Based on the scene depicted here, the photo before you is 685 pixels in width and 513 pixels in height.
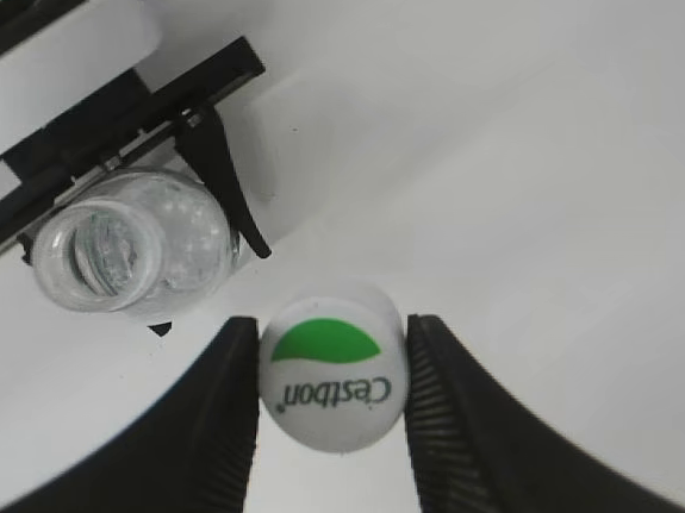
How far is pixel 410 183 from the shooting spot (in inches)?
12.95

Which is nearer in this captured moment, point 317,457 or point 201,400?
point 201,400

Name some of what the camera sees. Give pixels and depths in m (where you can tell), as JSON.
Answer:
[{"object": "bottle", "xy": [136, 256]}, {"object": "cap", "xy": [331, 373], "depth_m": 0.104}]

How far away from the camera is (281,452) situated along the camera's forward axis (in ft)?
1.081

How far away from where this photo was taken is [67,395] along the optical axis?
321mm

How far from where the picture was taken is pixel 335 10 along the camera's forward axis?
31.8 centimetres

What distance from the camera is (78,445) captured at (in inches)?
12.70

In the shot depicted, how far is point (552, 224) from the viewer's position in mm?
334

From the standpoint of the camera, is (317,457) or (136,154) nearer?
(136,154)

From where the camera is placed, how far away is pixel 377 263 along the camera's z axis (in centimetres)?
33.0

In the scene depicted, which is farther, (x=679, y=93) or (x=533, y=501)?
(x=679, y=93)

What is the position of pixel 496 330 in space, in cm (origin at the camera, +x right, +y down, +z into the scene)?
(8.7, 4.2, 33.3)

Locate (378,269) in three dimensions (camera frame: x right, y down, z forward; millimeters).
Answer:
(20, 7, 330)

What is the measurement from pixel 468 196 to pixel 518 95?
0.064 metres

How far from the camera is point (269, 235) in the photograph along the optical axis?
12.75 inches

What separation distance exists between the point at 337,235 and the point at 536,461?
0.259 m

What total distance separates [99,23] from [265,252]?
142 mm
